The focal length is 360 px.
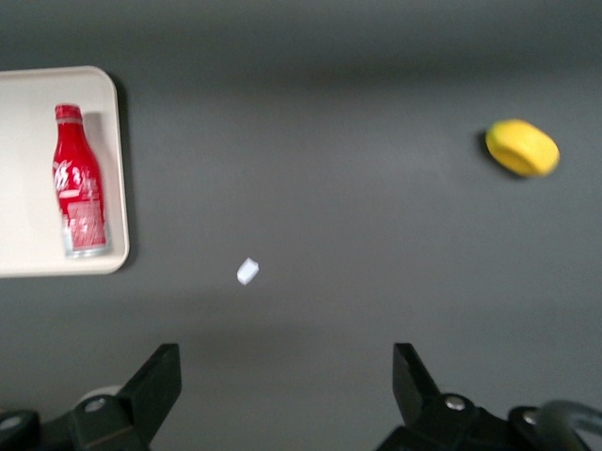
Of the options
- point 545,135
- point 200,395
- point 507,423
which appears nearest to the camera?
point 507,423

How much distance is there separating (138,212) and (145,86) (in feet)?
0.537

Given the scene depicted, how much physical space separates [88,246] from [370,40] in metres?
0.437

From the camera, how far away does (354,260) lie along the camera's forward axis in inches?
18.59

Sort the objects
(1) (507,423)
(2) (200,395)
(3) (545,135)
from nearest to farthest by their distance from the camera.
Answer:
1. (1) (507,423)
2. (3) (545,135)
3. (2) (200,395)

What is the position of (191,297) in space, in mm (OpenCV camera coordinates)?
(-151, 95, 482)

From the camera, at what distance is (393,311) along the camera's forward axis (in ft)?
1.560

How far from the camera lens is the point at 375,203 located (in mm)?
466

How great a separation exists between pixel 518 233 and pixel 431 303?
0.469ft

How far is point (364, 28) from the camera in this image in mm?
456

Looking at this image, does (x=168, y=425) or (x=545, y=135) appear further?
(x=168, y=425)

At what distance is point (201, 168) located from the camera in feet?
1.542

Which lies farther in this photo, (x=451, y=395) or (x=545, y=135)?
(x=545, y=135)

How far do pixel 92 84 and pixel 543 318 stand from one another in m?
0.661

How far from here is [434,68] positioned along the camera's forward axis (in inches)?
17.91

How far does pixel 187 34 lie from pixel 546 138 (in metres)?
0.458

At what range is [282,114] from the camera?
0.464 m

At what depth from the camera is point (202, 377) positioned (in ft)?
1.612

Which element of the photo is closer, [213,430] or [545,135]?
[545,135]

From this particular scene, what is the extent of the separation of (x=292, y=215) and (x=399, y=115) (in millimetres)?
187

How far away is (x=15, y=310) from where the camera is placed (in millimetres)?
490

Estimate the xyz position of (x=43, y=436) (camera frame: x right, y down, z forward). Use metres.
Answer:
(-0.068, 0.055, 0.093)

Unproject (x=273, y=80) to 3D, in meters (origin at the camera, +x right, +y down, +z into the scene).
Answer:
(-0.041, -0.187, 0.462)
